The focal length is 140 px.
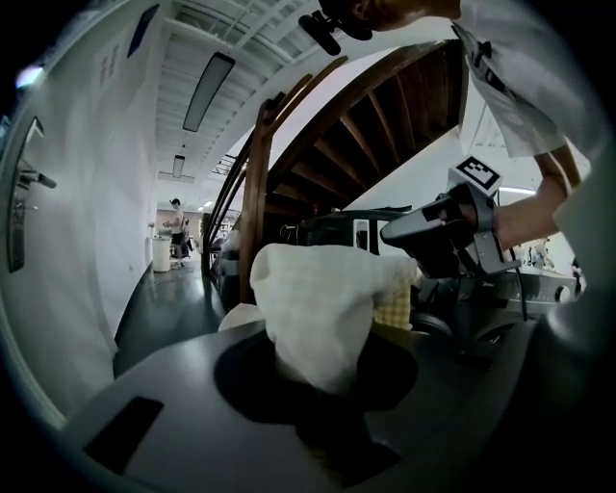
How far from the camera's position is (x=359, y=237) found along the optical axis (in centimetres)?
67.2

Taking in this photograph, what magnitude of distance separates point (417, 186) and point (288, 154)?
157.4 centimetres

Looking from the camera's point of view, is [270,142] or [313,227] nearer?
[313,227]

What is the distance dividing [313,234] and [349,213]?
22.6 centimetres

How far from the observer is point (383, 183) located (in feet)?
5.746

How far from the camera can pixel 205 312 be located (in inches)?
52.93

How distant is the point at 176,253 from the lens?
2.914 metres

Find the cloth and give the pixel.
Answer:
(318,313)

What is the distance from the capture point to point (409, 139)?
1201 millimetres

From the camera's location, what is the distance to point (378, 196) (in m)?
1.798

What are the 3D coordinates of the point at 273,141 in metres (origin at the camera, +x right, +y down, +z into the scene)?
(-0.344, -0.980, 1.172)

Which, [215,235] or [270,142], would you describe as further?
[215,235]

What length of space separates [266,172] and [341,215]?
0.884m

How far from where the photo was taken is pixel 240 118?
1506 millimetres

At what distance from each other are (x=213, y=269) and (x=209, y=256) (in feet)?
0.851

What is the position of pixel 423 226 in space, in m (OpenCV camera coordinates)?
(0.120, -0.020, 0.132)

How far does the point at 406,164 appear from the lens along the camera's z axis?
1556 millimetres

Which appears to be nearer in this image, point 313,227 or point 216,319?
point 313,227
